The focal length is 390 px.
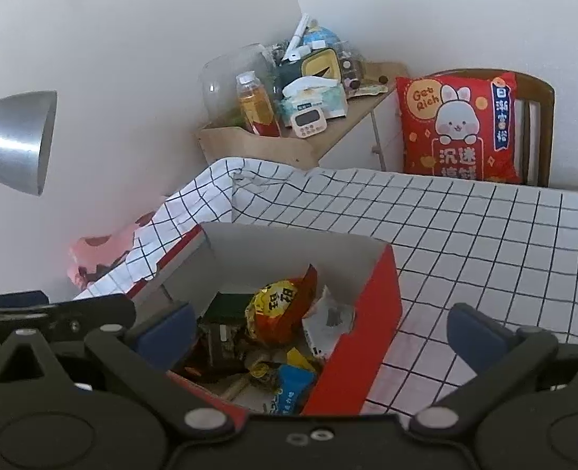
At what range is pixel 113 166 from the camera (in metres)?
0.807

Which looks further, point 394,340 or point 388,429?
point 394,340

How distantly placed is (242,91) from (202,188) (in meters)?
0.238

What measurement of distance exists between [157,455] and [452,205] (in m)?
0.601

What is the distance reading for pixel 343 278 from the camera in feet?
1.496

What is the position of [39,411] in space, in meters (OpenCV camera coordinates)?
(-0.044, 0.031, 0.054)

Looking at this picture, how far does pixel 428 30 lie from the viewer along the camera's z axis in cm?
102.4

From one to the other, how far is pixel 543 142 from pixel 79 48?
122.2 centimetres

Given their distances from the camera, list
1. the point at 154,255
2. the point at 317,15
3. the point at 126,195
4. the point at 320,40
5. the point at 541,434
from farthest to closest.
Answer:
the point at 317,15
the point at 320,40
the point at 126,195
the point at 154,255
the point at 541,434

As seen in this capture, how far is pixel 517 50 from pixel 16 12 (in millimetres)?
1264

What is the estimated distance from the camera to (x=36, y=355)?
71 mm

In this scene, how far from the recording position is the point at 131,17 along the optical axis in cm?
75.9

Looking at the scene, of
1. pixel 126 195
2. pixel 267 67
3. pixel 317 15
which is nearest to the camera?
pixel 126 195

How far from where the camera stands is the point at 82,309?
13.8cm

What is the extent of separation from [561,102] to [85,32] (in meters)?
1.267

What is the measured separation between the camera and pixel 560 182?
3.412 feet

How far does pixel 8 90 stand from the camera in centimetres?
58.7

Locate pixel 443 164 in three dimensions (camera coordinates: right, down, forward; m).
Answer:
(0.449, -0.204, 1.071)

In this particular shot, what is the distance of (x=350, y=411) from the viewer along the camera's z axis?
0.338m

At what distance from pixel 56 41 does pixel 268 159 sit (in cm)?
54.6

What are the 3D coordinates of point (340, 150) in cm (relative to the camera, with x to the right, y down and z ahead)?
(11.5, -19.1, 87.6)

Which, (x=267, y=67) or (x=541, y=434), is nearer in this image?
(x=541, y=434)

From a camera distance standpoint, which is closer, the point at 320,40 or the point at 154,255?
the point at 154,255
